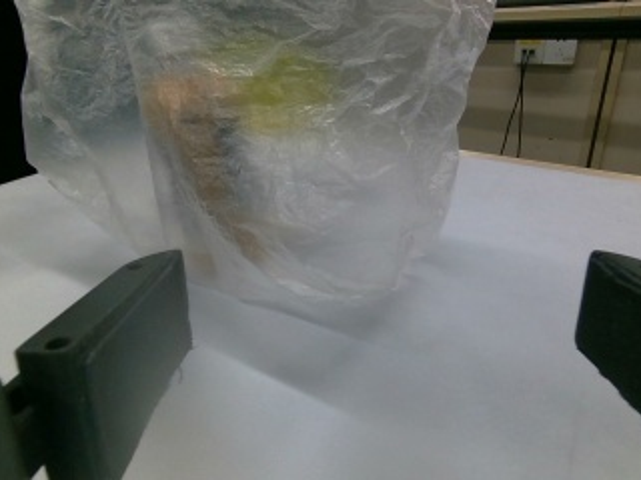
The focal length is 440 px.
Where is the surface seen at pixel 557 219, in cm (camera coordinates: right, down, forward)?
(18.8, -1.7, 33.5)

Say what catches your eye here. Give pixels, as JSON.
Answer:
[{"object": "bag", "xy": [261, 141]}]

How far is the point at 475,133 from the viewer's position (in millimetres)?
1568

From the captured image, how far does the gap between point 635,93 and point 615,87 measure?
58 millimetres

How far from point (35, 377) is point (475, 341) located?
21.2cm

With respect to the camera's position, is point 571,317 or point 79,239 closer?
point 571,317

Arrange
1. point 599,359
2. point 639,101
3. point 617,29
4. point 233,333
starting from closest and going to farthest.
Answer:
point 599,359
point 233,333
point 617,29
point 639,101

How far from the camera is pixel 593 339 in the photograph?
3.45 inches

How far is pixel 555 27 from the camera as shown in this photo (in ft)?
3.10

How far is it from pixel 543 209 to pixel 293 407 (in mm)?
269

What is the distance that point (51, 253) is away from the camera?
14.78 inches

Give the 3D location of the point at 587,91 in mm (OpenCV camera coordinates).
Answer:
(841, -469, 1319)

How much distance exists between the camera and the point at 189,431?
200mm

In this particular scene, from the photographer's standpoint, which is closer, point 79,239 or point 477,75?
point 79,239

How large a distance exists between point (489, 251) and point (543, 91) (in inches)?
52.67

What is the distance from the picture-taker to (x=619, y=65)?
1.25 m

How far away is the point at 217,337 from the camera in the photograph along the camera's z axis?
254 mm

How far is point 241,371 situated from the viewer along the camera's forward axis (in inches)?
9.00
